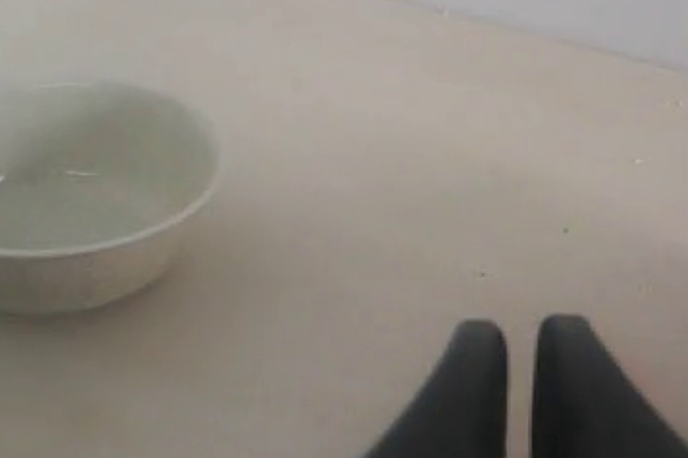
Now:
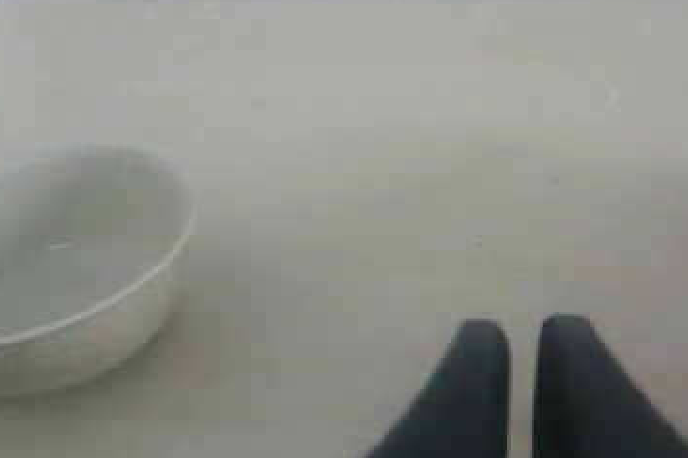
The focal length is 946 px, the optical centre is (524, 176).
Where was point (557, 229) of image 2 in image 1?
[559, 278]
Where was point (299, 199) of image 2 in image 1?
[314, 184]
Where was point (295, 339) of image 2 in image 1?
[282, 321]
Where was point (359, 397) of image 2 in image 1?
[333, 395]
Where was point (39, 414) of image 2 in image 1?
[15, 333]
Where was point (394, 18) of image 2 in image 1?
[440, 31]
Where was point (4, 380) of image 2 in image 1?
out of view
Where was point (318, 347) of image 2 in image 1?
[304, 335]
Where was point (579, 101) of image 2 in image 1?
[603, 157]
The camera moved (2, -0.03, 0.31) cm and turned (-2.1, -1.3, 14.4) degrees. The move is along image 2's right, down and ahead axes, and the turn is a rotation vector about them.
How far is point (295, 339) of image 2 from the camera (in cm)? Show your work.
In image 1: (282, 321)
Lens distortion: small
Without the rotation = (282, 321) rotated by (2.1, 1.3, -14.4) degrees = (345, 338)
Shift in x = 345 - 295 = 50 px
Pixels from centre = 345 - 524 = -179 px
Depth = (focal length * move right - pixels from centre * move ahead) / shift = (946 * 2 - (-179) * 0.31) / 50 = (1892 - (-55.49)) / 50 = 1947.49 / 50 = 38.9 cm
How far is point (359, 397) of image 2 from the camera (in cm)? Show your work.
In image 1: (333, 395)
Lens distortion: small
Without the rotation = (333, 395) rotated by (2.1, 1.3, -14.4) degrees = (412, 396)
Shift in x = 412 - 359 = 53 px
Pixels from centre = 412 - 524 = -112 px
Depth = (focal length * move right - pixels from centre * move ahead) / shift = (946 * 2 - (-112) * 0.31) / 53 = (1892 - (-34.72)) / 53 = 1926.72 / 53 = 36.4 cm
